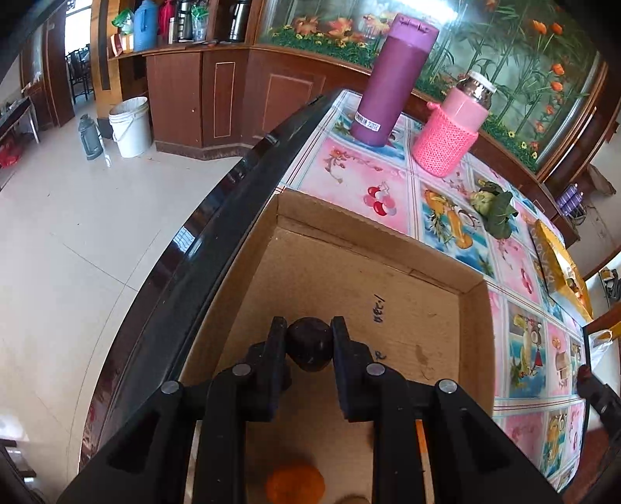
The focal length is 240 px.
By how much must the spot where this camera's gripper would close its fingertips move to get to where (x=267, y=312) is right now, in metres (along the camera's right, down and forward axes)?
(-0.028, 0.000, 0.027)

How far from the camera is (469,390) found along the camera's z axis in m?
0.144

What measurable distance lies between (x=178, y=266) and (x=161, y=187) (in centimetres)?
128.1

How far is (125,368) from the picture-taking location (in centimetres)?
11.4

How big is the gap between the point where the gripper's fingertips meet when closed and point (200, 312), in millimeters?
75

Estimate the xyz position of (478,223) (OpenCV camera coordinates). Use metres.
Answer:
(0.262, -0.059, 0.299)

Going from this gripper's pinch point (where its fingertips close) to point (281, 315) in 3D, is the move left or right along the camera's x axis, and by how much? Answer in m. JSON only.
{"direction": "left", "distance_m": 0.019}

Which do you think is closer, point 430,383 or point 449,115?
point 430,383

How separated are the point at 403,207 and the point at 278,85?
3.695 ft

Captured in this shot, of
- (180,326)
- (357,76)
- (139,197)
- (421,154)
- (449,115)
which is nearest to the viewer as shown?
(180,326)

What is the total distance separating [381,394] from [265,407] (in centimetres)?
3.8

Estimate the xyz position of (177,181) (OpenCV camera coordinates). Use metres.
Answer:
(-0.757, -0.455, 1.165)

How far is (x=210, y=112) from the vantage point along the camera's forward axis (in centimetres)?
105.5

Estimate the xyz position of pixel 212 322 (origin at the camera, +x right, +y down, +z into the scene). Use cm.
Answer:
(-5.3, 3.4, 12.1)

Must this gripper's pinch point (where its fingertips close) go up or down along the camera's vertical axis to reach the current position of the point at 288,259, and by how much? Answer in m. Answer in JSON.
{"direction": "up", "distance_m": 0.036}

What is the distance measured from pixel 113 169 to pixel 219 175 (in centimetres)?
82.5

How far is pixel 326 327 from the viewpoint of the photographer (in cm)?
11.1

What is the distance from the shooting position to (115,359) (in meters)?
0.116

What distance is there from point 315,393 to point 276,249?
0.111m

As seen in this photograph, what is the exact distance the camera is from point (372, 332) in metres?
0.166

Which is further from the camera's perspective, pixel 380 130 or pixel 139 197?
pixel 139 197

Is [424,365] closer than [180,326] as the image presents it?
No

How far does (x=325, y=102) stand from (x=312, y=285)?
363mm

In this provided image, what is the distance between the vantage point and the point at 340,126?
0.330 meters

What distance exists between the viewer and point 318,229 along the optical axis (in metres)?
0.192

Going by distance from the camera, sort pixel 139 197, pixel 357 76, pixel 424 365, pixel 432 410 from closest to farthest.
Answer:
1. pixel 432 410
2. pixel 424 365
3. pixel 357 76
4. pixel 139 197

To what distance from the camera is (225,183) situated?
0.729ft
